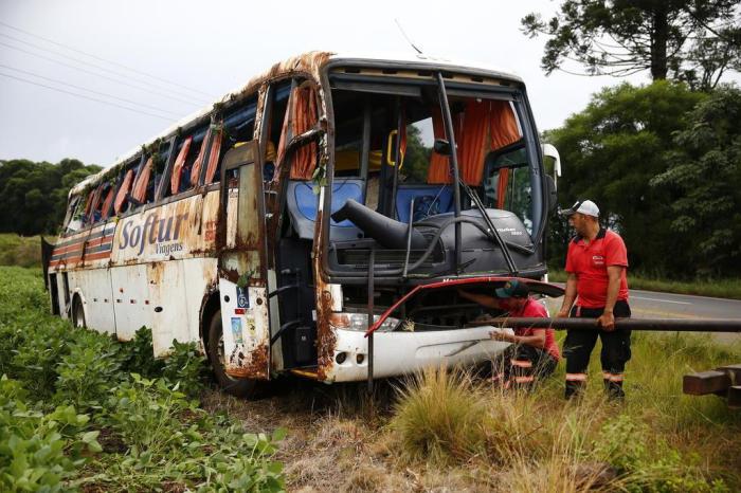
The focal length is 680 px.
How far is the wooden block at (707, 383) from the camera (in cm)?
407.4
